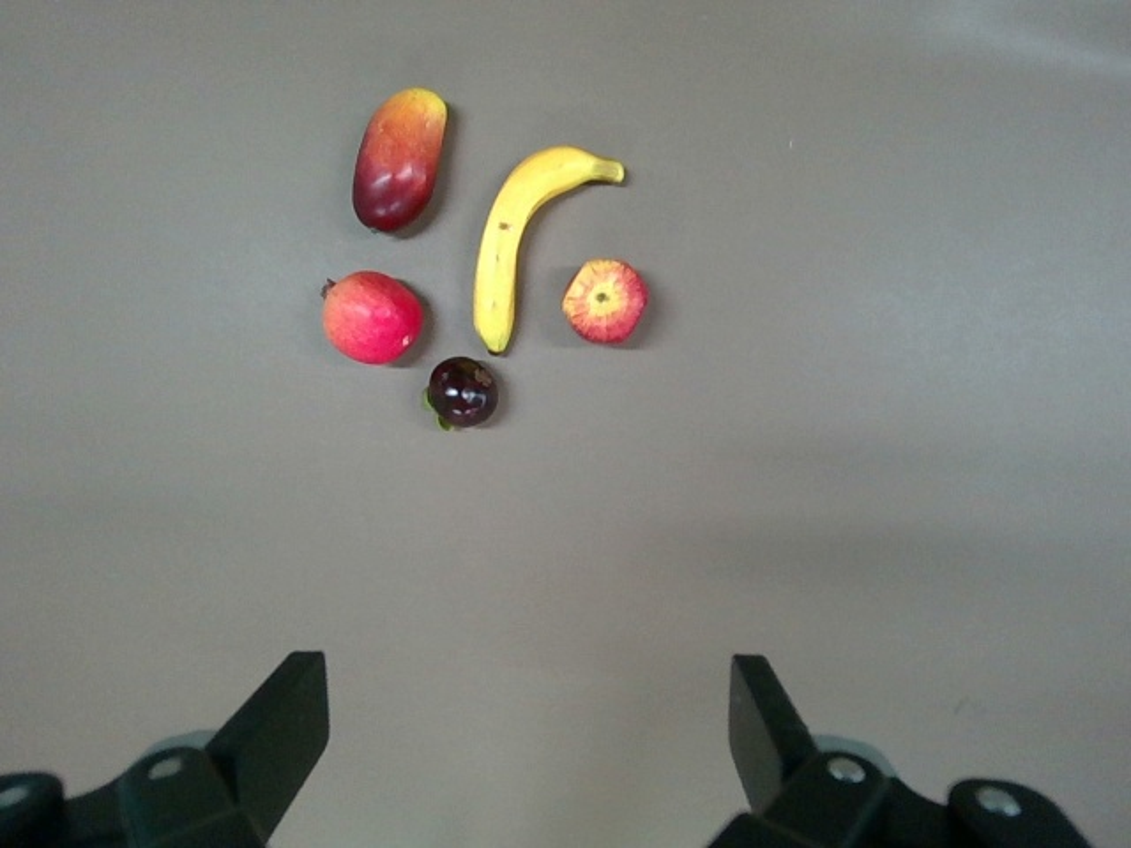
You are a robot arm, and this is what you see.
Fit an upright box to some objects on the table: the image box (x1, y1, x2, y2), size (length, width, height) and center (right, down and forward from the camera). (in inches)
- yellow banana: [474, 147, 626, 353]; [7.3, 2.9, 1.6]; [-1.3, -6.2, 23.0] in

